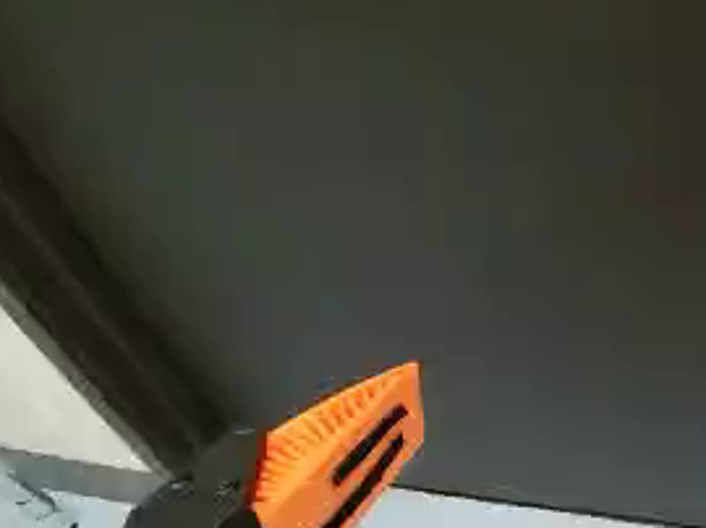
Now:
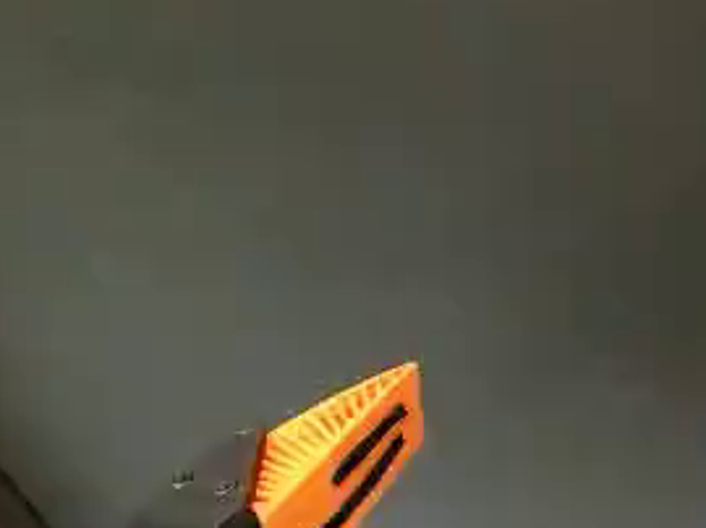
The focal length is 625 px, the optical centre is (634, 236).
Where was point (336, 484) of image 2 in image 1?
on the gripper
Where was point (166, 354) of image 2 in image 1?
[214, 97]
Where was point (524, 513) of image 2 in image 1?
[529, 253]
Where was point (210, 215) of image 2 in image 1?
out of view
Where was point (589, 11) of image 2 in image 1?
out of view
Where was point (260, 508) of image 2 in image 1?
on the gripper
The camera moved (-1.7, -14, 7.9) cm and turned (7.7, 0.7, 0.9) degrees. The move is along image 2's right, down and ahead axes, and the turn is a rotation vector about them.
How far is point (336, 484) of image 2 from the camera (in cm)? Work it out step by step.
Match in image 1: it moves with the camera, so can't triangulate
Depth by eye ≈ 14.5 cm
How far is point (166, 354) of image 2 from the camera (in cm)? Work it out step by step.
Match in image 1: (214, 97)
Lens distortion: small
Corrected for the turn = (214, 97) rotated by (-7.7, -0.7, -0.9) degrees = (210, 189)
Disparity in y = 189 - 354 = -165 px
Pixels from centre = 189 - 236 = -47 px
Depth = (focal length * move down - pixels from centre * move ahead) / disparity = (625 * (-14) - (-47) * 7.9) / (-165) = (-8750 - (-371.3)) / (-165) = -8378.7 / (-165) = 50.8 cm
